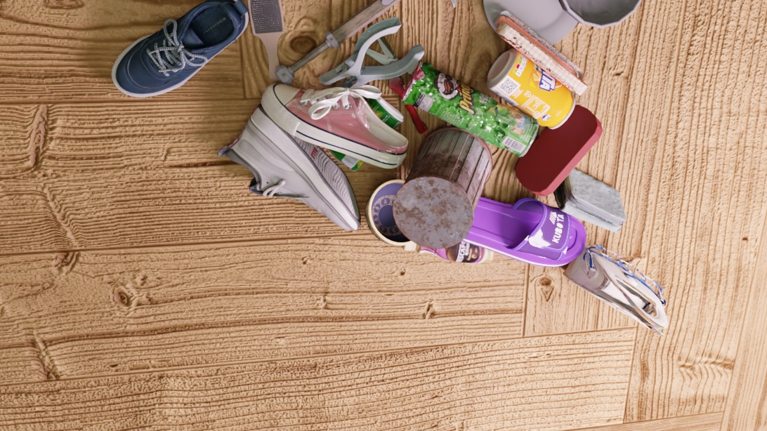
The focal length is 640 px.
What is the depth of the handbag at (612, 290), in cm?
118.8
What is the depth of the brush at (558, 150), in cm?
113.4
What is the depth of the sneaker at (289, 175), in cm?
105.8
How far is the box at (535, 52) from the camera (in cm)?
105.5
